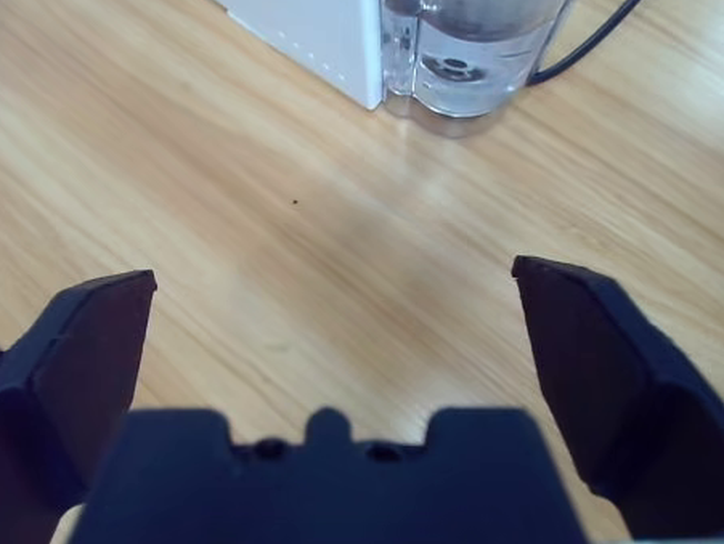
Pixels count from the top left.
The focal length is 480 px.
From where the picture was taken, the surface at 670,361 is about 7.8 cm away.
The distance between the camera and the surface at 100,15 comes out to 33.3 cm.
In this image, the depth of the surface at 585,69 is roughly 30.5 cm.
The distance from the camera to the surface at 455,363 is 27.6 cm.
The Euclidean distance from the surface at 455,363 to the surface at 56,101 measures 32.0 cm.
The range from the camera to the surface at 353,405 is 27.3 cm.
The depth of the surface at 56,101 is 32.3 cm.
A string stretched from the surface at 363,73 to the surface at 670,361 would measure 23.3 cm.
